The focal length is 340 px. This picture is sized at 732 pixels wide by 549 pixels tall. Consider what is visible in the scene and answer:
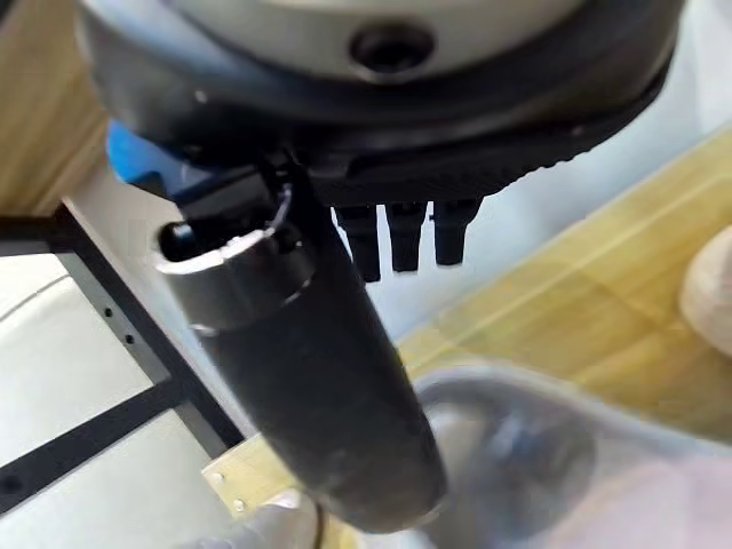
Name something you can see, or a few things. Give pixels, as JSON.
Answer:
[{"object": "grey slipper", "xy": [549, 459]}]

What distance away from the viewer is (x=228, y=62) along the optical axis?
4.4 cm

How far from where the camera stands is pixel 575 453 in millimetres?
172

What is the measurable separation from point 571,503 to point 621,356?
0.083 metres

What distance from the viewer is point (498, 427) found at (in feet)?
0.631

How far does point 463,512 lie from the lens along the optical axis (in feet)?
0.583

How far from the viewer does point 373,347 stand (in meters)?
0.071

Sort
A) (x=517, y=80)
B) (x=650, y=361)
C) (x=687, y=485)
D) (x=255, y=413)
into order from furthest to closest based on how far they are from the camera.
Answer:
(x=650, y=361) > (x=687, y=485) > (x=255, y=413) > (x=517, y=80)

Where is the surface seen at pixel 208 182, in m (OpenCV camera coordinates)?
(-0.025, -0.017, 0.055)

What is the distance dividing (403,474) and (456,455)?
0.122 m

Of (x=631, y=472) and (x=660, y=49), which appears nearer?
(x=660, y=49)

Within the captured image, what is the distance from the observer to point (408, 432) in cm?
8.4

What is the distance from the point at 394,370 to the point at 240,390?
33mm

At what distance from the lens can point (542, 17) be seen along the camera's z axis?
40 mm

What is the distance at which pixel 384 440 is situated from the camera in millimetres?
80

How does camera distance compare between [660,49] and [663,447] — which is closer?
[660,49]

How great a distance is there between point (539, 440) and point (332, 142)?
0.193 metres

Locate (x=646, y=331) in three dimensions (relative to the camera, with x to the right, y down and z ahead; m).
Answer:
(0.152, 0.024, 0.185)
